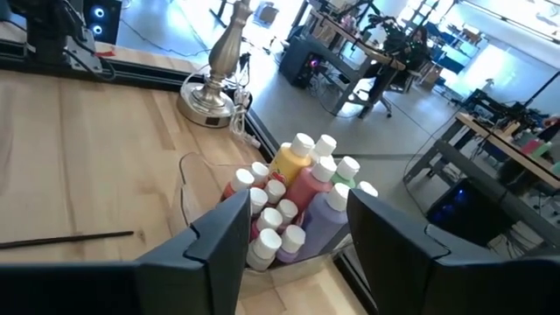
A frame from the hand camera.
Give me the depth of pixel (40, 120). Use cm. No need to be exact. 43 centimetres
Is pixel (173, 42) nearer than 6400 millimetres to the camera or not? yes
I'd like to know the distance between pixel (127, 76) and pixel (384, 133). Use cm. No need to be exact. 361 centimetres
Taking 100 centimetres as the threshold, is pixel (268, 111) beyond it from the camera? yes
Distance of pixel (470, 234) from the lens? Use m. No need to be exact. 2.27 metres
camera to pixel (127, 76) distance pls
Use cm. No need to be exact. 59 centimetres
